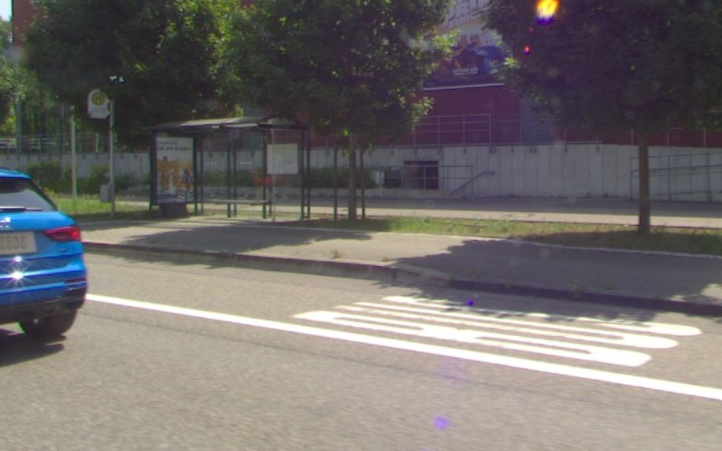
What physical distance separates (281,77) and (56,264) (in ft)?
36.1

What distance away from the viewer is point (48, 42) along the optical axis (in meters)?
22.0

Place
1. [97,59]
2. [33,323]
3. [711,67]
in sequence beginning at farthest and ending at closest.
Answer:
[97,59]
[711,67]
[33,323]

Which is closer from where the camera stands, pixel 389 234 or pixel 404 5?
pixel 389 234

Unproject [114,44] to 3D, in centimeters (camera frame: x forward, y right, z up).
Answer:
(2225, -659, 480)

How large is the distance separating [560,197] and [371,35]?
10256 mm

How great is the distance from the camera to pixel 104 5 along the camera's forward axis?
919 inches

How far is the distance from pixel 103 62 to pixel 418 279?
14.4 metres

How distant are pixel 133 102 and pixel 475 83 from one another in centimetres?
1251

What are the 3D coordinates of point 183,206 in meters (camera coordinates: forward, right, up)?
(22.41, -4.76, 0.54)

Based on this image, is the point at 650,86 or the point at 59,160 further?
the point at 59,160

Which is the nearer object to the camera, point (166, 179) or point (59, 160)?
point (166, 179)

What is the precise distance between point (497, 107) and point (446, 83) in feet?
8.66

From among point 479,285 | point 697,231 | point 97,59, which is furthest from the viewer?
point 97,59

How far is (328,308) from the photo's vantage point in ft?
29.8

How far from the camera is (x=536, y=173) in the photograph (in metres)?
26.0

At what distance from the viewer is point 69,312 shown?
781 cm

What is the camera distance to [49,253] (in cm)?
711

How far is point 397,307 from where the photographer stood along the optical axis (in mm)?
9111

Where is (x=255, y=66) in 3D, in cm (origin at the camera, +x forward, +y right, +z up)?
(1686, -218, 326)

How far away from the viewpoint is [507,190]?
88.1 ft

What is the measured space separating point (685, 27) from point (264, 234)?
9.05 metres

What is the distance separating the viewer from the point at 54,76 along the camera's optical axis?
22.3 m
